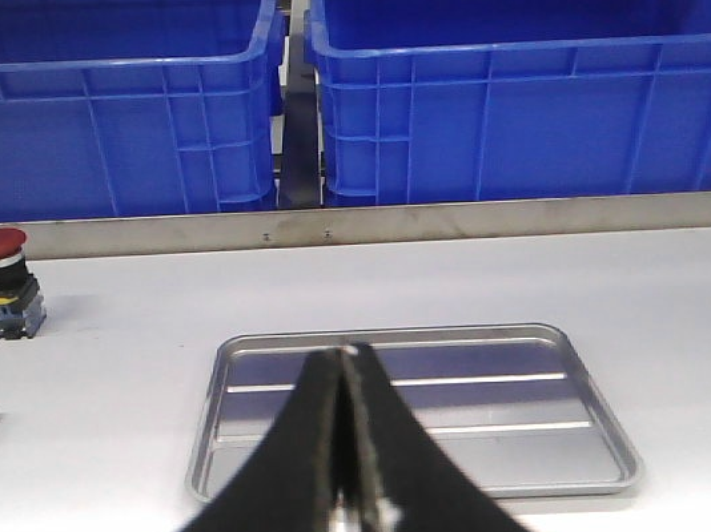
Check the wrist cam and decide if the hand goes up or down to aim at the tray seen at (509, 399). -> Down.
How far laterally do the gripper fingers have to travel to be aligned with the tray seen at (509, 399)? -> Right: 10.4 cm.
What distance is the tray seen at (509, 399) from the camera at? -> About 39.8 cm.
